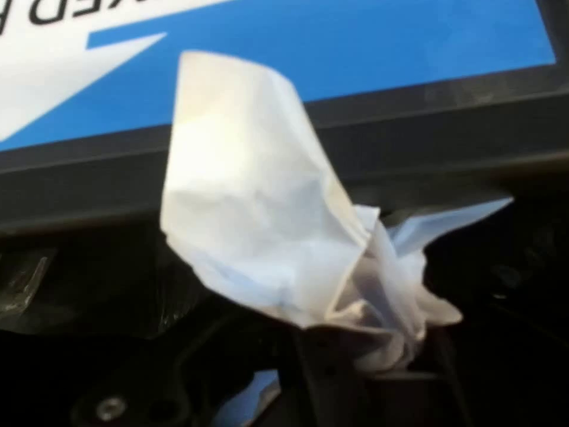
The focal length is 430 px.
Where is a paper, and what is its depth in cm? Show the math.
Location: (289, 249)
Endpoints: (175, 111), (414, 351)
Size in pixels = sqrt((414 - 175)^2 + (351 - 111)^2) = 339 px
Real size: about 8.3 cm
Distance from the camera = focal length * real size / size in pixels = 430 * 8.3 / 339 = 10.5 cm
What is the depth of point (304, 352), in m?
0.09
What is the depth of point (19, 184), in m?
0.12
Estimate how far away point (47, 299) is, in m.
0.34
